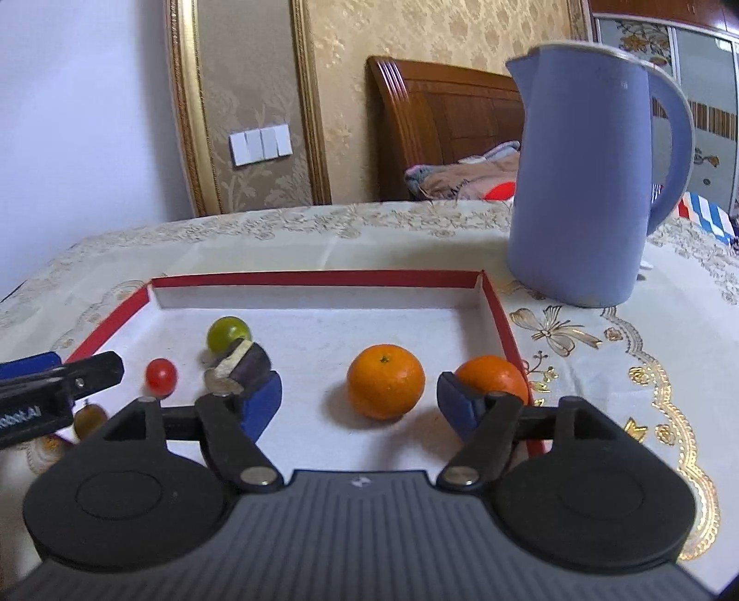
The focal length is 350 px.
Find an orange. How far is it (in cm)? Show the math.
Pixel: (386, 378)
Endpoints: (347, 382), (425, 382)
Apparent size = 425 - 347 = 78 px
Physical size ~ 4.3 cm
Distance = focal length * physical size / apparent size = 350 * 4.3 / 78 = 19.3 cm
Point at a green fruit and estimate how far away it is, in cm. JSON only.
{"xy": [224, 330], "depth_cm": 23.2}
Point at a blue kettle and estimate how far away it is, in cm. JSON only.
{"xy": [586, 213], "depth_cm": 24.0}
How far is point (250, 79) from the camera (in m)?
0.785
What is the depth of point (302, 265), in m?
0.383
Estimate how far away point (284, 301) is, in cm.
29.5
